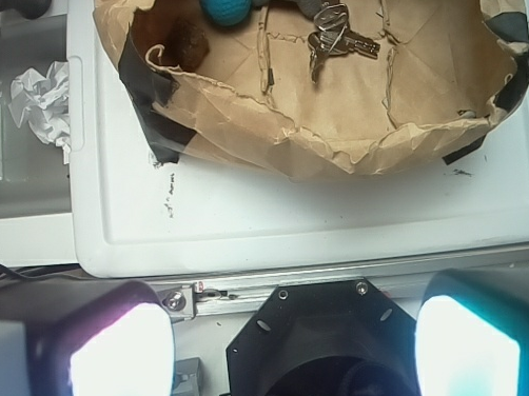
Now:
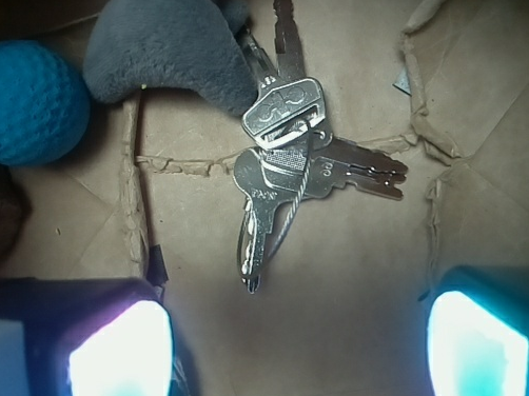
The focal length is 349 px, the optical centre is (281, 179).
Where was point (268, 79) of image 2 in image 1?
[325, 3]
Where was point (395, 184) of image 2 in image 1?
[375, 51]
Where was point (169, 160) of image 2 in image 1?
[278, 33]
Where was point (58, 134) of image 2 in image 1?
[243, 9]
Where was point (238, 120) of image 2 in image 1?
[310, 20]
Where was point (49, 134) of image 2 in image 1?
[241, 8]
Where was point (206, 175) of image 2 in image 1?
[294, 42]
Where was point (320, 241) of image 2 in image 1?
[342, 73]
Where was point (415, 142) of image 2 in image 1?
[384, 35]
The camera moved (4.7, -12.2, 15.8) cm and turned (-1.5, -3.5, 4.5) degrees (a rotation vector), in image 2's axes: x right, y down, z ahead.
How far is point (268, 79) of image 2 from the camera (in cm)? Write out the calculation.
Match in image 1: (325, 3)
Lens distortion: small
With the camera's turn undone = (325, 3) rotated by (1.5, 3.5, -4.5) degrees = (333, -14)
Disparity in y = -14 − 79 = -93 px
Pixels from centre = -14 − 179 = -193 px
Depth = (focal length × move down − pixels from centre × move ahead) ÷ disparity = (349 × (-12.2) − (-193) × 15.8) ÷ (-93) = (-4257.8 − (-3049.4)) ÷ (-93) = -1208.4 ÷ (-93) = 13.0 cm
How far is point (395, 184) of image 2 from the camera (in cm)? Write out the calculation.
Match in image 1: (375, 51)
Lens distortion: small
With the camera's turn undone = (375, 51) rotated by (1.5, 3.5, -4.5) degrees = (388, 30)
Disparity in y = 30 − 184 = -154 px
Pixels from centre = 30 − 179 = -149 px
Depth = (focal length × move down − pixels from centre × move ahead) ÷ disparity = (349 × (-12.2) − (-149) × 15.8) ÷ (-154) = (-4257.8 − (-2354.2)) ÷ (-154) = -1903.6 ÷ (-154) = 12.4 cm
